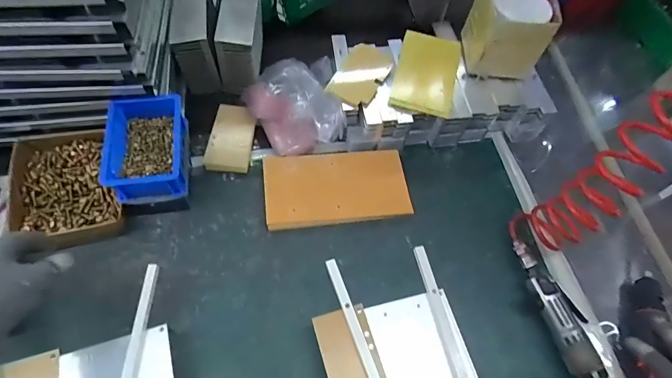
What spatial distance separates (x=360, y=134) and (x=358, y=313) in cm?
29.2

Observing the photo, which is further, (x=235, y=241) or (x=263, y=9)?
(x=263, y=9)

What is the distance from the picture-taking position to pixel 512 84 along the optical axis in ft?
2.267

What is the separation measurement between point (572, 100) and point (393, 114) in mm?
436

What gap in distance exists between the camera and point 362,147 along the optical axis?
0.683m

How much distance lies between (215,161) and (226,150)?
25mm

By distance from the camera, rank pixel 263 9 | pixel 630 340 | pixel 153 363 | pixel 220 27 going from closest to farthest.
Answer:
pixel 153 363
pixel 630 340
pixel 220 27
pixel 263 9

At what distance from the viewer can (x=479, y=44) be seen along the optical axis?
0.662 metres

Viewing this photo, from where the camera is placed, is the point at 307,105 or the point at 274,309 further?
the point at 307,105

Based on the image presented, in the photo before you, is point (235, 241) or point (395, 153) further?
point (395, 153)

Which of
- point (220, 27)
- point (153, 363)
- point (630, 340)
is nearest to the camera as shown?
point (153, 363)

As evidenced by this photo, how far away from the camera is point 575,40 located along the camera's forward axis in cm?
101.1

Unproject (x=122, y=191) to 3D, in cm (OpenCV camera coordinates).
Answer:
(-28.4, 0.3, 52.8)

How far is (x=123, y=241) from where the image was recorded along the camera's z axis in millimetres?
577

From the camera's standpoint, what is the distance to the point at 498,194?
2.201 feet

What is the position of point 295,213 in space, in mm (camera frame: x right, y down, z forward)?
(-61, 37, 607)

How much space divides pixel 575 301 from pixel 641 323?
7.9 cm

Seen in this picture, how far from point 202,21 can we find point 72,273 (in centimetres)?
42.8

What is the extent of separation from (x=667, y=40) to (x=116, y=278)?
112.7 cm

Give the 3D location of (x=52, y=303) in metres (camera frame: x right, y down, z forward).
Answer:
(-0.371, 0.150, 0.522)

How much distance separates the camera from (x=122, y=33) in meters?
0.481

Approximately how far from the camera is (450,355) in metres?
0.483

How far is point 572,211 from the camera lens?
554 millimetres
